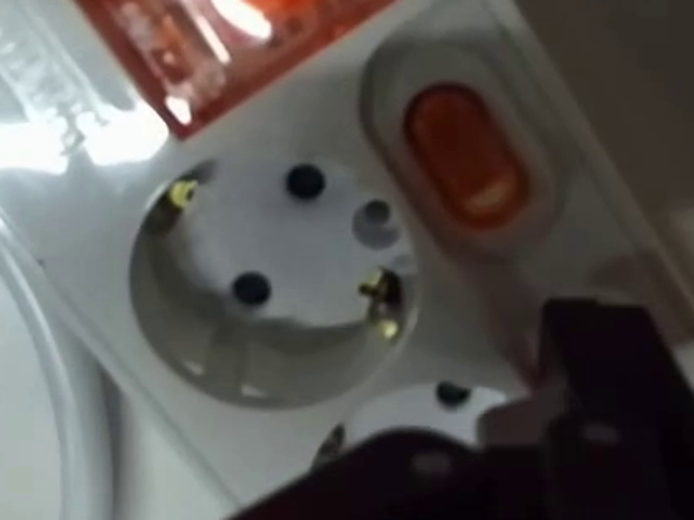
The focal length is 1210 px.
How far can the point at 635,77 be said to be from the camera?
195mm

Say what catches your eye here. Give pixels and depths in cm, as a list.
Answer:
- small orange switch [467, 156]: 16.1 cm

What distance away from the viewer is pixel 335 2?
0.151m

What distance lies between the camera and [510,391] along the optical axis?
0.581 ft

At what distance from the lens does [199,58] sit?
0.154 meters

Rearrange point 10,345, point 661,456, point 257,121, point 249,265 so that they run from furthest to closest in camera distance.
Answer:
point 10,345 > point 249,265 > point 257,121 > point 661,456

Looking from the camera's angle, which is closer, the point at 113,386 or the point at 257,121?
the point at 257,121

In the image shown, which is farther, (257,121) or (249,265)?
(249,265)

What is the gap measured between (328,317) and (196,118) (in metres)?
0.041

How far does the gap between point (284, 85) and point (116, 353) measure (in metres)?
0.045

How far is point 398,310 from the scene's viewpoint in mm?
177

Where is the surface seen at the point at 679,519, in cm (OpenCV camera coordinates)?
(2.9, 2.2, 10.5)

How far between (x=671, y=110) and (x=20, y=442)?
127mm

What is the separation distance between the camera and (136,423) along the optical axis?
8.47 inches

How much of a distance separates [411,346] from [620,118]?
5.6 centimetres

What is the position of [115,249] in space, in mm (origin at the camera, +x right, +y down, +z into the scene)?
(-31, -1, 165)

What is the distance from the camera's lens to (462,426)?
0.591ft

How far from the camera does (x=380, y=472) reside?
0.118 meters
